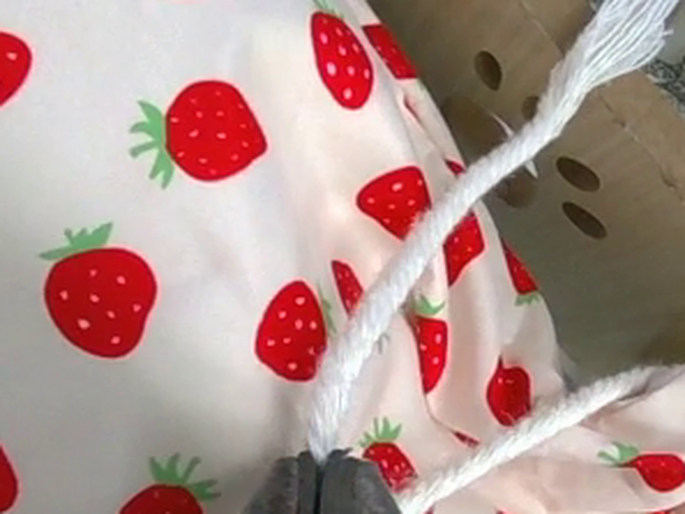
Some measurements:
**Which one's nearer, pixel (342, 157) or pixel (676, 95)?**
pixel (342, 157)

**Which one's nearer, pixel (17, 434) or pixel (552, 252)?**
pixel (17, 434)

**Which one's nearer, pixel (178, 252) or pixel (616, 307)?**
pixel (178, 252)

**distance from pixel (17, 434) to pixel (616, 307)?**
17.9 centimetres

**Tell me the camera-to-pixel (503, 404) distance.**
19.2 centimetres

